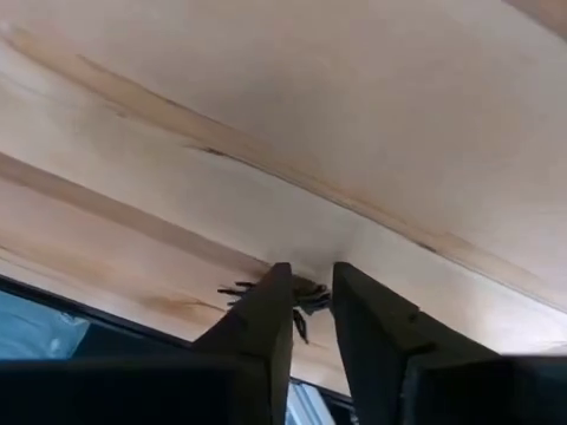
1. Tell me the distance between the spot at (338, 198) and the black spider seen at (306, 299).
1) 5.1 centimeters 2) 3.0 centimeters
1)
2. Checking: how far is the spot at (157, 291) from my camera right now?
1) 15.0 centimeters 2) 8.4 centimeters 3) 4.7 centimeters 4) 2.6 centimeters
1)
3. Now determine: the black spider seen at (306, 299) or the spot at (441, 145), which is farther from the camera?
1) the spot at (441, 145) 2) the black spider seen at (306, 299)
2)
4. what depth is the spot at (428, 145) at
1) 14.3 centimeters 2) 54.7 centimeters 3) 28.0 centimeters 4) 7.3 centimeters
4)
